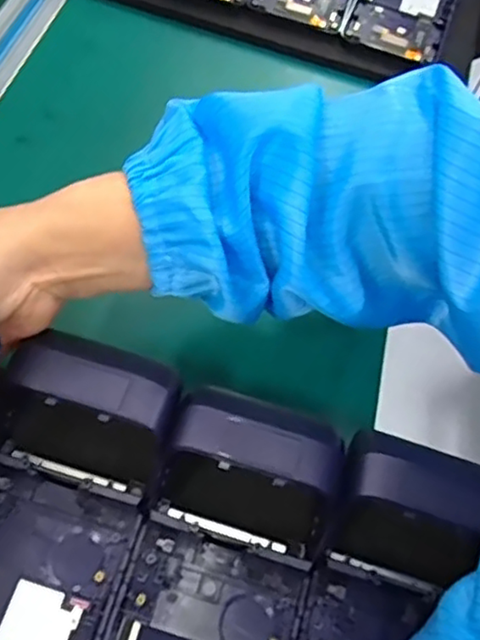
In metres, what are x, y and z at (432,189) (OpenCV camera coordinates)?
(0.083, -0.057, 0.278)

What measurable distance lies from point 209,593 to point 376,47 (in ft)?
1.367

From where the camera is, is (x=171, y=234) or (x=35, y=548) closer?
(x=171, y=234)

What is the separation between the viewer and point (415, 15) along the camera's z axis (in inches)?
20.88

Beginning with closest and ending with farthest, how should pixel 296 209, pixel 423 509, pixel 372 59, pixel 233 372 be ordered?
pixel 296 209, pixel 423 509, pixel 233 372, pixel 372 59

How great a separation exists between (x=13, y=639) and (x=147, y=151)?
21.9 centimetres

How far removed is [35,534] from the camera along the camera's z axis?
1.032ft

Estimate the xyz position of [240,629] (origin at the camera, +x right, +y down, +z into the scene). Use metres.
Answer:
(0.000, 0.135, 0.305)

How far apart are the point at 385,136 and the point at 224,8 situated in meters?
0.296

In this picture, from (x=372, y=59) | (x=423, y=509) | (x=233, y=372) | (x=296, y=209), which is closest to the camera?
(x=296, y=209)

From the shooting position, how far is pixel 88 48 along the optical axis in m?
0.479

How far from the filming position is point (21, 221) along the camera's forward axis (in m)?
0.278

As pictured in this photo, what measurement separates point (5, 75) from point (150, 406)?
0.295m

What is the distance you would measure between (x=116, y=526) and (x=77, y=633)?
45 mm

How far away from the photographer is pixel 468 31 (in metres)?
0.542

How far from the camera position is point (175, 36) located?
50.6 centimetres

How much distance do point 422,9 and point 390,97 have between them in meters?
0.297

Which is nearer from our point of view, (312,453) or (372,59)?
(312,453)

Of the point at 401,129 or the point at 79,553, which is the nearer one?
the point at 401,129

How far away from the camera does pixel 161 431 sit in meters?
0.299

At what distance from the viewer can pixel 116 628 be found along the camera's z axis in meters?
0.298

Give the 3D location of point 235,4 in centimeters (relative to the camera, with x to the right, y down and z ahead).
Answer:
(-0.4, -25.6, 50.9)

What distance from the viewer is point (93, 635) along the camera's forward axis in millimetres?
296
